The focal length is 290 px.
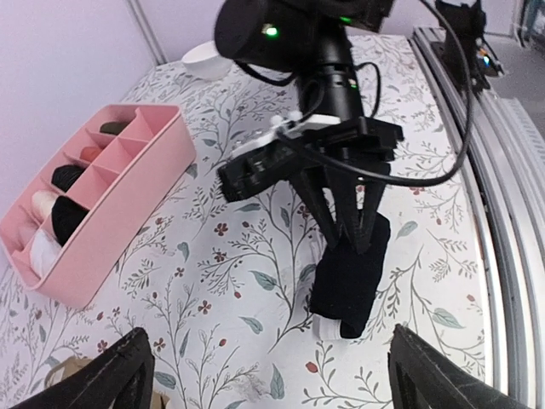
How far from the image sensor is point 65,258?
0.833 ft

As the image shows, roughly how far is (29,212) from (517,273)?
25.84 inches

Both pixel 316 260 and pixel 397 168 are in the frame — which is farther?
pixel 397 168

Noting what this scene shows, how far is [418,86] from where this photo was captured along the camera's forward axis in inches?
16.47

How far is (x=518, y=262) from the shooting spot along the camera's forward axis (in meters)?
0.21

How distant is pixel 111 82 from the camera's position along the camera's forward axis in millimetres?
632

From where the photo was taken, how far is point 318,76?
219 mm

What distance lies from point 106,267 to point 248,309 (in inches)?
7.45

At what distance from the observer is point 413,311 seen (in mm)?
221

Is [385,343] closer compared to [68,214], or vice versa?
[385,343]

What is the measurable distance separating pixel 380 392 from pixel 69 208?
1.326 feet

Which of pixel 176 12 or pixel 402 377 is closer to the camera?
pixel 402 377

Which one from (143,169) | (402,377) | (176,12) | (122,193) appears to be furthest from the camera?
(176,12)

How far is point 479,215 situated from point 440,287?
0.11 m

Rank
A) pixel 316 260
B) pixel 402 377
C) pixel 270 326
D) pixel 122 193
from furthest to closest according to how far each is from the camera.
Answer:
pixel 122 193 → pixel 316 260 → pixel 270 326 → pixel 402 377

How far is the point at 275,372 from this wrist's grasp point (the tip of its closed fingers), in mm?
155

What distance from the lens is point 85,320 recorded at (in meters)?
0.28

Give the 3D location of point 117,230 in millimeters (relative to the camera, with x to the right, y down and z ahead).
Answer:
(-184, 37, 317)

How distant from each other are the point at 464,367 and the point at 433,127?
30.6 centimetres

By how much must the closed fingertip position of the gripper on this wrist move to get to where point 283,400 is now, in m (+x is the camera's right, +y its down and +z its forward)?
(0.010, 0.113, 0.107)

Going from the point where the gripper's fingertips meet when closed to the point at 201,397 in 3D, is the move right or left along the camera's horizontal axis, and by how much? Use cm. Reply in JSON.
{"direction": "left", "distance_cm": 6.2}

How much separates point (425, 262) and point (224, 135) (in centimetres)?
33.2

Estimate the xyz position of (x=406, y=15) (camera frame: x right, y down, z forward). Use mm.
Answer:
(340, -459, 569)

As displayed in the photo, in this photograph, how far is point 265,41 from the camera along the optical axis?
176mm

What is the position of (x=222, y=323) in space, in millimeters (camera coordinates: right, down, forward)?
(-45, 117, 256)

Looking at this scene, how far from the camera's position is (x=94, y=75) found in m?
0.57

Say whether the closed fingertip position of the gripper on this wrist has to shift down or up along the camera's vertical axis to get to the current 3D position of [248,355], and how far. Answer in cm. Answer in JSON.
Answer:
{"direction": "down", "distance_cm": 8.5}
